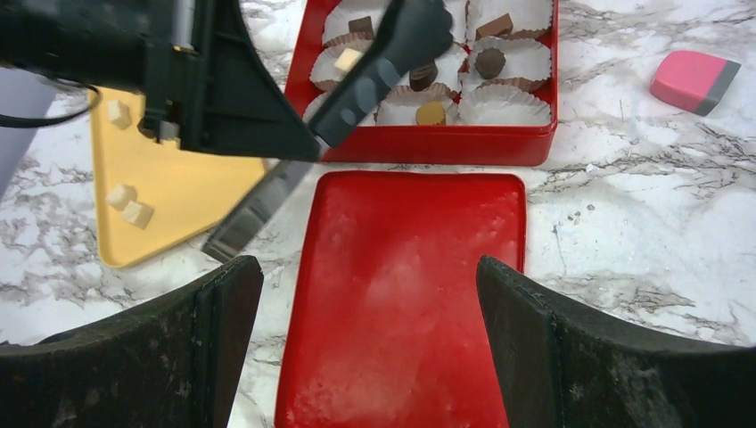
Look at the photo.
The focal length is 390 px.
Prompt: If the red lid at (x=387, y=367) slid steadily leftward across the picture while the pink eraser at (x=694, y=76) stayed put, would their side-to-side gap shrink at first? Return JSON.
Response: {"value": "no"}

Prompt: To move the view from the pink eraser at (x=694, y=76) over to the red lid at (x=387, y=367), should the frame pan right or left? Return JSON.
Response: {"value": "left"}

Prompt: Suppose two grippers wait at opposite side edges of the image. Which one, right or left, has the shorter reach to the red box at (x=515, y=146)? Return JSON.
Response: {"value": "right"}

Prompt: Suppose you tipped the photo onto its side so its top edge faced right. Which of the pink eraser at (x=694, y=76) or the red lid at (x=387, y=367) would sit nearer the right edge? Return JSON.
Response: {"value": "the pink eraser"}

